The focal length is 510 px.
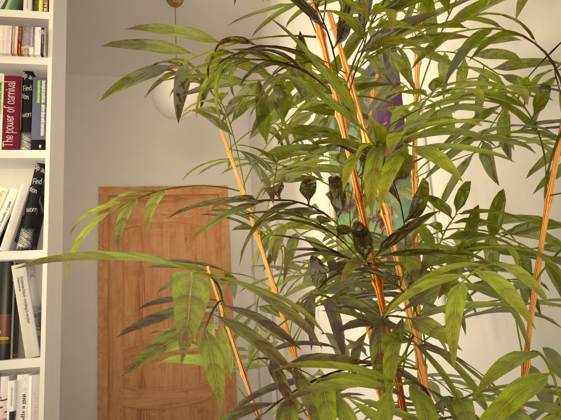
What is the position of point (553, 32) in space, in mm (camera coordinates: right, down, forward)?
(457, -297, 855)

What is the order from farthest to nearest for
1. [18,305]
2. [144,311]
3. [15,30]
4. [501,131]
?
[144,311] → [15,30] → [18,305] → [501,131]

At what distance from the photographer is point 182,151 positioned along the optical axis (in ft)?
12.7

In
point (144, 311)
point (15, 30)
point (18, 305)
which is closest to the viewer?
point (18, 305)

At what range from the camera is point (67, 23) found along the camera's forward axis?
124 inches

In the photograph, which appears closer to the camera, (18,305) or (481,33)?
(481,33)

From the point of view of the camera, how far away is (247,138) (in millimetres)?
4015

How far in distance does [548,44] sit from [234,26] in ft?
8.91

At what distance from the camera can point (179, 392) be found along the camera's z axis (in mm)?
3553

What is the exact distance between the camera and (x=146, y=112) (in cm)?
389

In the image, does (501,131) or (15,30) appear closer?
(501,131)

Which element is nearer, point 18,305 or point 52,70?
point 18,305

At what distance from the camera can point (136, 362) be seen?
42 centimetres

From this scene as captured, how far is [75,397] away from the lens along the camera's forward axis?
340 centimetres

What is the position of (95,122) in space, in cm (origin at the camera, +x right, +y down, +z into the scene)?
(-137, -65, 379)

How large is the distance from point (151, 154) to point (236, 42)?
3.37 metres

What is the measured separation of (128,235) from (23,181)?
5.96 feet

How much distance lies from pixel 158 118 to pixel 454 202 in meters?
3.58

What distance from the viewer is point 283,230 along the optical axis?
2.09ft

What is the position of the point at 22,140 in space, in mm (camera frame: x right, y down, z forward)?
(-926, -251, 1841)

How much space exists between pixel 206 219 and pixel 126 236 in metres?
0.59

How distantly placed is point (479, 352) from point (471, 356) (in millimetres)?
35

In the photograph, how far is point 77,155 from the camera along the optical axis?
372cm
